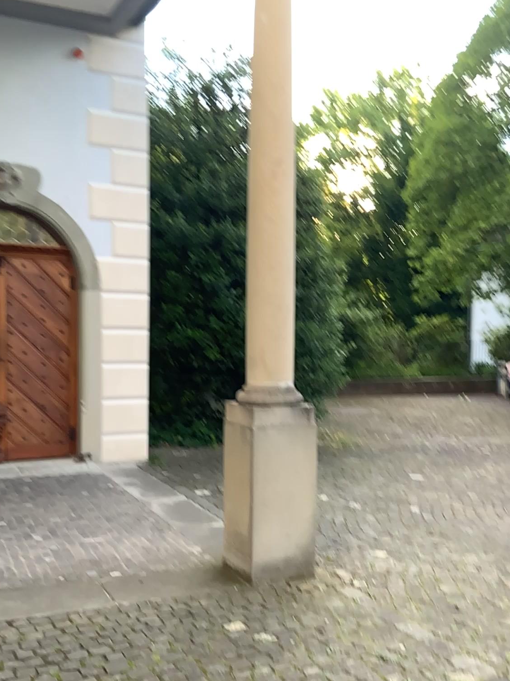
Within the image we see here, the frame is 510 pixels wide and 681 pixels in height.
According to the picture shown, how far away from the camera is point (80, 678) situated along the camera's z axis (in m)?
2.70

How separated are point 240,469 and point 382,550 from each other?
99cm

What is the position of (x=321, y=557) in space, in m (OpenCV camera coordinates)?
(0.38, 1.24, 4.14)

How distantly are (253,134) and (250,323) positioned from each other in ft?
3.48

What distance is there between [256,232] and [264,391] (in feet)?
2.95

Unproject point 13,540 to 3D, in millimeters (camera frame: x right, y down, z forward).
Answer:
(-1451, 1200, 4340)

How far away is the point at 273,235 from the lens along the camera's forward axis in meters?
4.10

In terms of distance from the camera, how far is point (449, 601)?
3484 millimetres

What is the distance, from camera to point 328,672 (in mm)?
2766

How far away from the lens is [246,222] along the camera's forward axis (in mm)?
4077

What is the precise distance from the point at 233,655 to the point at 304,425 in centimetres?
164

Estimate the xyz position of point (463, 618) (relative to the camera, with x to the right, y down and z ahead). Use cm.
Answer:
(95, 127, 329)

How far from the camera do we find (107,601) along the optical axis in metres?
3.47

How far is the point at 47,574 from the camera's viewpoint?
3.79 metres

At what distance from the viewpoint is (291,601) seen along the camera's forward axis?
11.5ft

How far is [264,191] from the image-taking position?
160 inches
